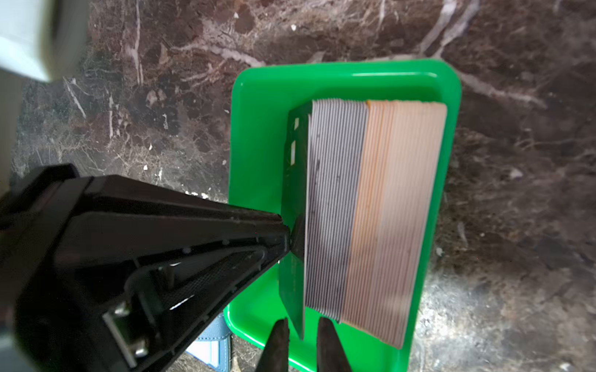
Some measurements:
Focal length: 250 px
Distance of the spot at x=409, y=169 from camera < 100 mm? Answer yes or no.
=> Yes.
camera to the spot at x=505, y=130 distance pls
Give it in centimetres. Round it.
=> Approximately 10 cm.
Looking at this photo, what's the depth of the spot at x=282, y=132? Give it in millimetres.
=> Approximately 145 mm.
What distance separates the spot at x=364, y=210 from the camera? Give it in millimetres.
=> Approximately 94 mm.
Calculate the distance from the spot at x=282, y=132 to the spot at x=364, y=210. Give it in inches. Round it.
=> Approximately 3 in.
